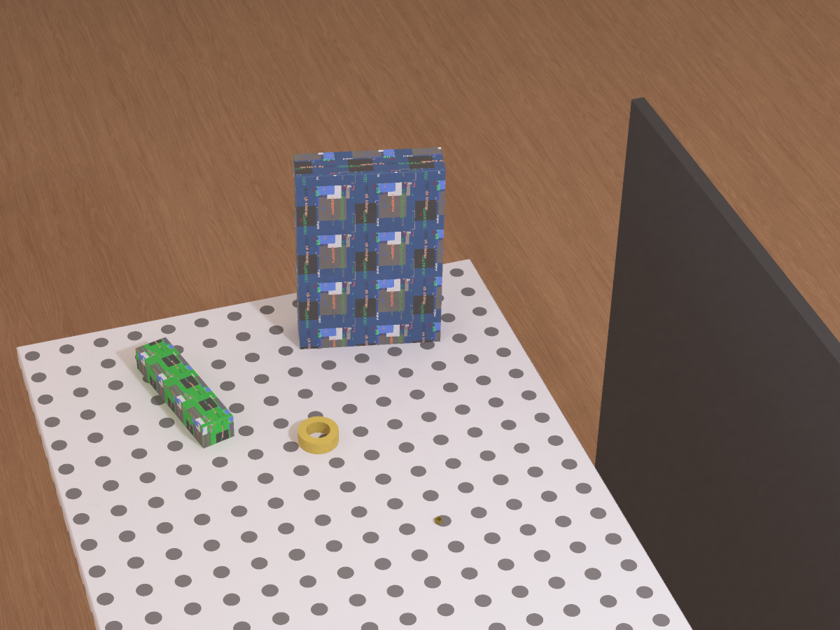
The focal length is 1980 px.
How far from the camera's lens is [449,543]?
8.138ft

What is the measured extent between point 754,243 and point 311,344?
2.057ft

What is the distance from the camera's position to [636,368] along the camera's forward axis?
10.045ft

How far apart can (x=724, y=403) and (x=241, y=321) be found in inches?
27.16

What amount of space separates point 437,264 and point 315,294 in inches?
6.76

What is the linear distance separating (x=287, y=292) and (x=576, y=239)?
616 mm

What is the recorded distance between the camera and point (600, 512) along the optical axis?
2529mm

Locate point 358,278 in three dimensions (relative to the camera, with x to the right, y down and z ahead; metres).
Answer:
(-0.083, -0.049, 2.705)

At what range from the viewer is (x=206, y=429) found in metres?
2.591

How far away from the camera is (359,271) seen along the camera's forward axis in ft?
8.848

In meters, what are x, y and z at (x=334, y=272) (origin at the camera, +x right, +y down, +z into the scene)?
(-0.115, -0.057, 2.694)

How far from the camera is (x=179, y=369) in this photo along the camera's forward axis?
267.6cm

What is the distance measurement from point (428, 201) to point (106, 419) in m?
0.519

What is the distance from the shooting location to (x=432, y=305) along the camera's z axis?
2748mm

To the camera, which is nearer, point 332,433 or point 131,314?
point 332,433

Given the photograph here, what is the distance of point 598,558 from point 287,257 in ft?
5.536

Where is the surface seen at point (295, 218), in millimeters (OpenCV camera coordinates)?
(-167, -130, 2666)

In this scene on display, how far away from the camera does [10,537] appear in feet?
11.127

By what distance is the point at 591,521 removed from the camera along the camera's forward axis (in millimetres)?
2515
